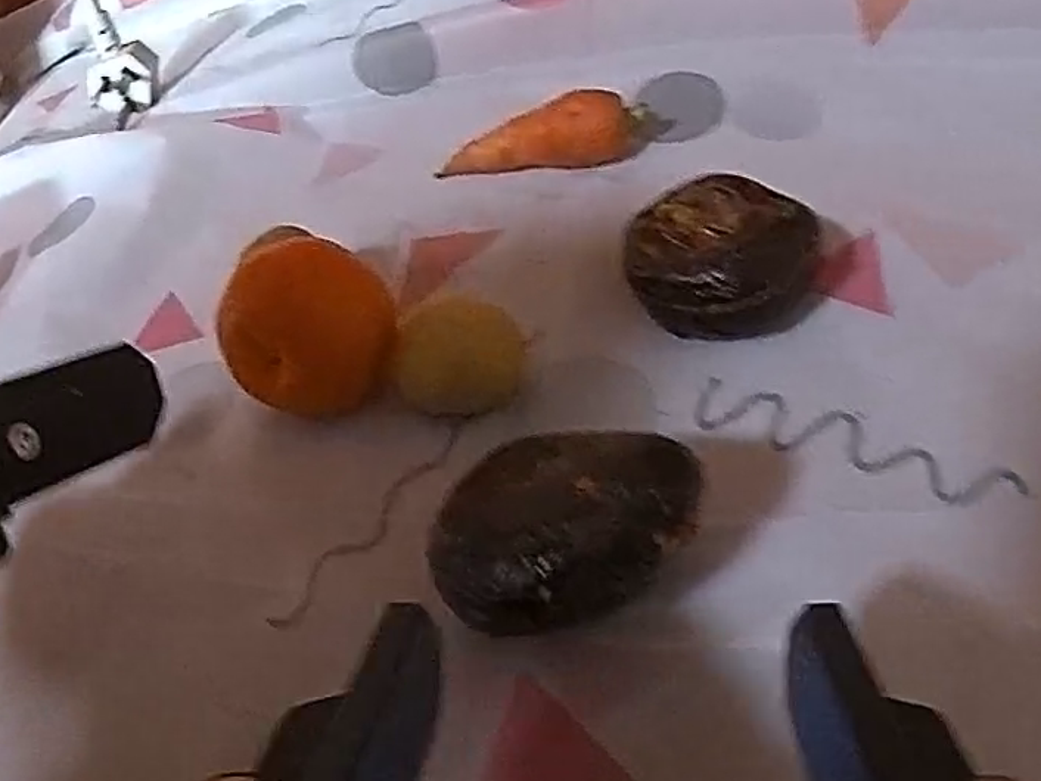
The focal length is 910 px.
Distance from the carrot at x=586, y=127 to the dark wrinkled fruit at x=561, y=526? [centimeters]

It comes to 13.8 centimeters.

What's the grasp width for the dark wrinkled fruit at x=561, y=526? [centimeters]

It's about 4.3 centimeters across.

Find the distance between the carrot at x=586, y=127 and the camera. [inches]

About 9.4 inches from the camera.

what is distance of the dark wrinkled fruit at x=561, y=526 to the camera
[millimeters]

That's 135 millimeters.

